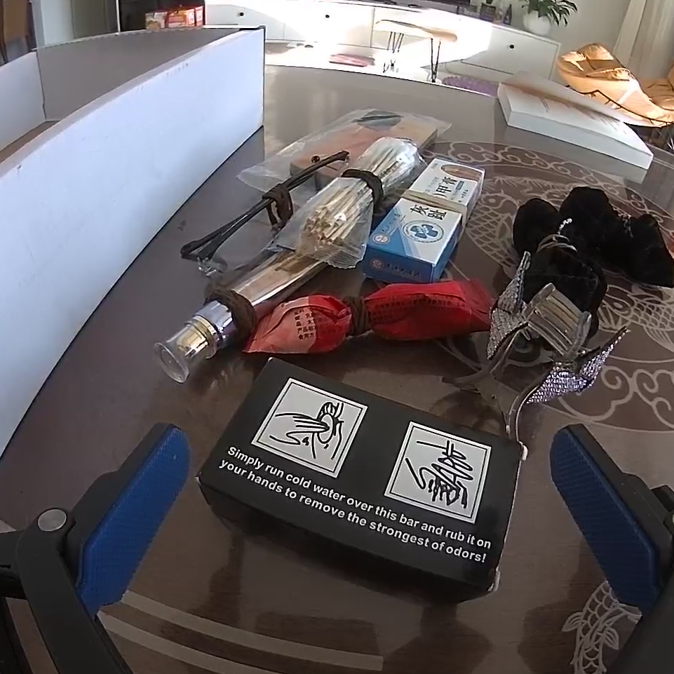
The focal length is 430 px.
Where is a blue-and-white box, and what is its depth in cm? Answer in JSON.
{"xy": [410, 246], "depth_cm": 23.6}
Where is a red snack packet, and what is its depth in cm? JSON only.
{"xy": [453, 306], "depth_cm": 20.4}
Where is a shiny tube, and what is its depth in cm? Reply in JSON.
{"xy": [211, 328], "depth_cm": 18.8}
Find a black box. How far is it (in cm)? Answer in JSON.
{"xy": [398, 487], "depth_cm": 13.2}
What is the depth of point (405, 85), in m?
0.558
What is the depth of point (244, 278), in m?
0.219
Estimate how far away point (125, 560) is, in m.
0.068
